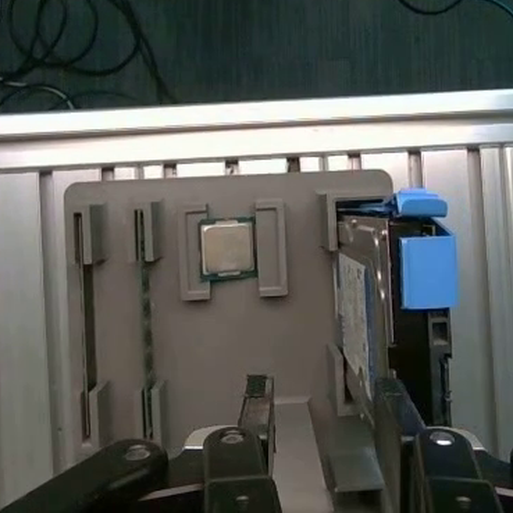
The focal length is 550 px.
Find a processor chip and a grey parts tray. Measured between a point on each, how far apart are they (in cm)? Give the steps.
Processor chip: at (225, 249), depth ≈ 33.9 cm
Grey parts tray: at (128, 320), depth ≈ 34.4 cm
Difference in the image plane ≈ 7.7 cm
Depth difference = 34.4 − 33.9 = 0.5 cm
Total distance = √(difference in the image plane² + depth difference²) = √(7.7² + 0.5²) = 7.7 cm
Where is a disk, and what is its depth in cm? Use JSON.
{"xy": [421, 270], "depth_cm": 19.9}
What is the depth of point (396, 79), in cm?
122.2
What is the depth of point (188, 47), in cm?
120.4
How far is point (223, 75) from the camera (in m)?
1.205
